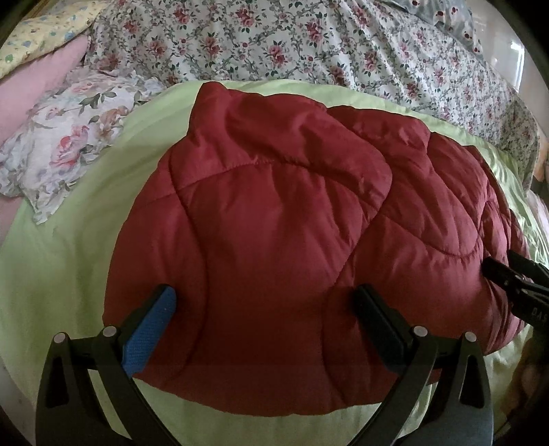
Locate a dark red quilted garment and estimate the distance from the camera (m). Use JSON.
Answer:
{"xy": [275, 223], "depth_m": 0.118}

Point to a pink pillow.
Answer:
(38, 79)

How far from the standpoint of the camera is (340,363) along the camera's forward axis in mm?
83

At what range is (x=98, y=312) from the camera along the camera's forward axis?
0.521 ft

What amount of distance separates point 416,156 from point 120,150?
44.1cm

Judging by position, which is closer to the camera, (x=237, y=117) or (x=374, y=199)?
(x=374, y=199)

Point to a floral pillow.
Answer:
(69, 137)

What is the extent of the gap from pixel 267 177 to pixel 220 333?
0.325ft

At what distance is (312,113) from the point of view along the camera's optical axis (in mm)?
180

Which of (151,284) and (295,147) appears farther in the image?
(295,147)

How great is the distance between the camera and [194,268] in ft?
0.35

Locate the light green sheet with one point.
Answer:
(69, 240)

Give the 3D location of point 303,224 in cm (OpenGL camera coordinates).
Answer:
(2.2, 0.0, -11.8)

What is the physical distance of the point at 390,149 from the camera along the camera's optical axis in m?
0.17

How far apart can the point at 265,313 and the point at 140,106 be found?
0.49 meters

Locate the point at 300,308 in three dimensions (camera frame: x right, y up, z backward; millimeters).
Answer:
(17, -41, -95)

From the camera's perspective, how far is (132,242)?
117mm

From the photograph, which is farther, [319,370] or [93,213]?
[93,213]

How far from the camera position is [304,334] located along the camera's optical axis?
9.0 centimetres

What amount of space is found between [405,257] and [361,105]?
0.41 metres

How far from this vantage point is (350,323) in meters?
0.09
